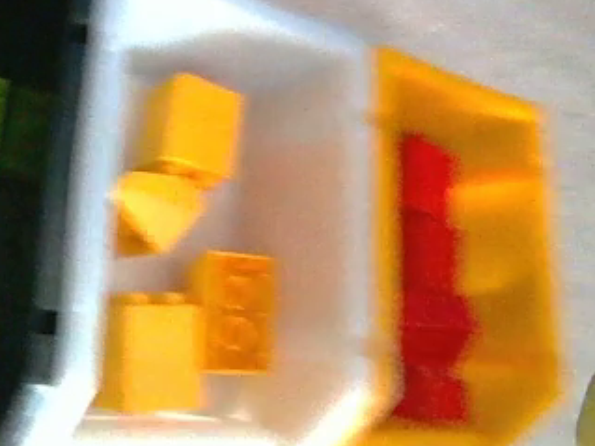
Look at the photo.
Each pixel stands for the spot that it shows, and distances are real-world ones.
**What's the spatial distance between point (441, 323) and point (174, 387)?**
0.145 metres.

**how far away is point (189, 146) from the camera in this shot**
0.291 metres.

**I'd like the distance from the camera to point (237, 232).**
0.339 metres.

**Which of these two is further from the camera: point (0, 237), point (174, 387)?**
Point (174, 387).

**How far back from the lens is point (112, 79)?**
0.224 metres.

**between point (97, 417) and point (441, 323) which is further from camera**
Point (441, 323).

